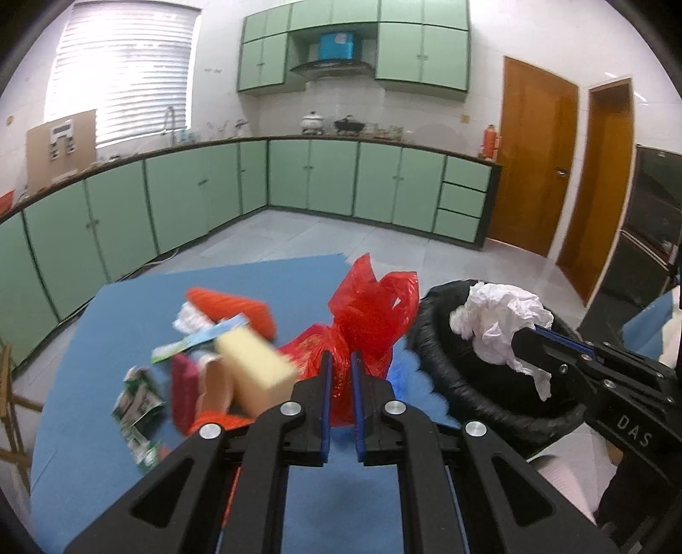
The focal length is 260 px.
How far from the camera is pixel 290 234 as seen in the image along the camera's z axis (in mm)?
1995

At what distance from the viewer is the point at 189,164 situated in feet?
4.769

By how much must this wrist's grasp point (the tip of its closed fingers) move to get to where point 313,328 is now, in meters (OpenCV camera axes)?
(-0.032, 0.011, 0.173)

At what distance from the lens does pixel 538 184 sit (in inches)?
73.44

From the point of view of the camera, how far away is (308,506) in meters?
0.164

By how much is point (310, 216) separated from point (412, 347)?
222.6 centimetres

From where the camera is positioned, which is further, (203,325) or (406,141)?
(406,141)

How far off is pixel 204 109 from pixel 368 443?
2810mm

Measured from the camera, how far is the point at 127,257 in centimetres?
122.4

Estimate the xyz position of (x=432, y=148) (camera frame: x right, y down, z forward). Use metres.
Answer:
(0.705, -1.100, 1.734)

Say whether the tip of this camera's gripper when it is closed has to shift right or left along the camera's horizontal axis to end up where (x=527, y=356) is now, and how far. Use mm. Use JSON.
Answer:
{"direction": "right", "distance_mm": 99}

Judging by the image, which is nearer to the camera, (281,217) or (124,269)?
(124,269)

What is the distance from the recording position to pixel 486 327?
0.132 m

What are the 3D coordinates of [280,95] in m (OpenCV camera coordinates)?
(-0.702, -2.224, 2.326)

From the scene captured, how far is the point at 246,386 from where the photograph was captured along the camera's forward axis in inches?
8.08

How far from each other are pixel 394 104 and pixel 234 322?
262.7cm

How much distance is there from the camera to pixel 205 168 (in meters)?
1.613

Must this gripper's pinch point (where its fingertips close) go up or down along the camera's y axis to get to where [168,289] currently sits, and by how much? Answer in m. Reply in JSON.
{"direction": "up", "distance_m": 0.035}

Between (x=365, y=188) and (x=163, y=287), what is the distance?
1.966 metres

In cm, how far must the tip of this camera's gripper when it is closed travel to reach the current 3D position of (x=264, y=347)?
11.7

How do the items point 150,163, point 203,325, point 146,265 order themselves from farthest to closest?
point 146,265 > point 150,163 > point 203,325

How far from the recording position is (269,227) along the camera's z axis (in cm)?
209.9

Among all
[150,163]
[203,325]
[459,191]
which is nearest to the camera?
[203,325]

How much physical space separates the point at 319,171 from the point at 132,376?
2.286 metres

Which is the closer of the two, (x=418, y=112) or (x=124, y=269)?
(x=124, y=269)

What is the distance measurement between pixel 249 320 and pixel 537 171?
2787 millimetres

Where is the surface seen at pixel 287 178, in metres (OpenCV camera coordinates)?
(-0.518, -1.064, 2.312)
